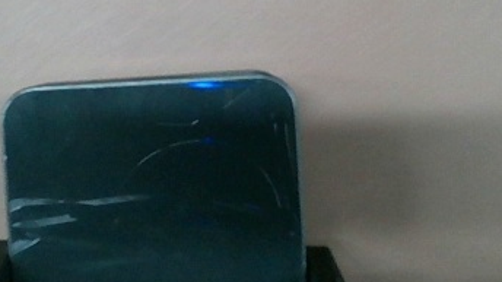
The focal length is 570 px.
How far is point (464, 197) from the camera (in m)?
0.16
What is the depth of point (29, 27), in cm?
16.3
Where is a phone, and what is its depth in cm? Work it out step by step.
Pixel: (153, 211)
Endpoints: (11, 253), (301, 236)
Apparent size = √((301 - 11)² + (253 - 236)²) = 290 px
Physical size ≈ 7.3 cm
Distance = focal length · physical size / apparent size = 570 · 7.3 / 290 = 14.3 cm
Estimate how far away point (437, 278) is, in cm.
15.8
